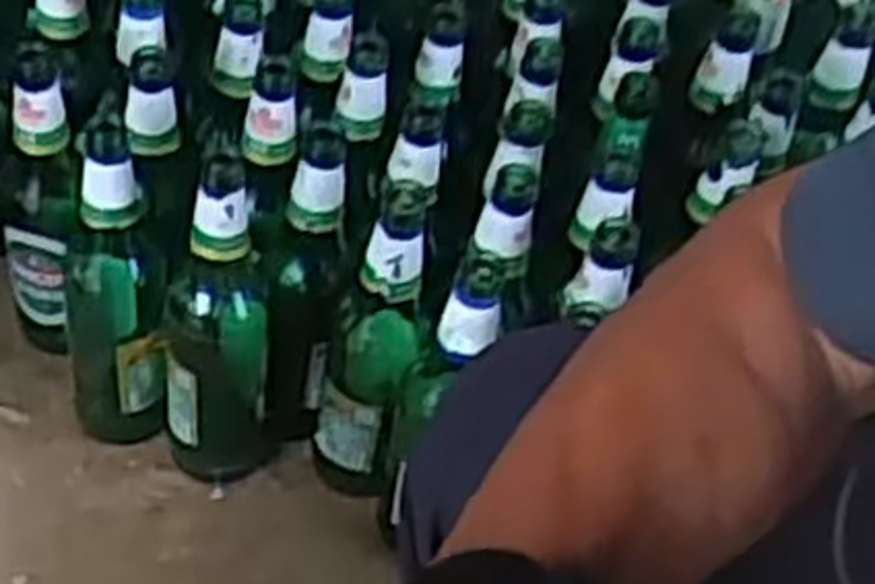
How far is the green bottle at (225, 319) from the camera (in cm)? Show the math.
Edges: (214, 156), (218, 484)
Physical span ≈ 21.8 cm
Span in pixels = sqrt((218 - 214)^2 + (484 - 156)^2) = 328 px
Focal length ≈ 1440 px
Distance = focal length * physical span / span in pixels = 1440 * 21.8 / 328 = 95.7 cm
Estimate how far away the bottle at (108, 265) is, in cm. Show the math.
Edges: (114, 123), (114, 443)
Physical span ≈ 21.9 cm
Span in pixels = 443 - 123 = 320 px
Distance = focal length * physical span / span in pixels = 1440 * 21.9 / 320 = 98.5 cm
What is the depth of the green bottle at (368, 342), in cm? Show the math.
Edges: (413, 189), (341, 493)
Physical span ≈ 20.8 cm
Span in pixels = sqrt((413 - 341)^2 + (493 - 189)^2) = 312 px
Distance = focal length * physical span / span in pixels = 1440 * 20.8 / 312 = 96.0 cm
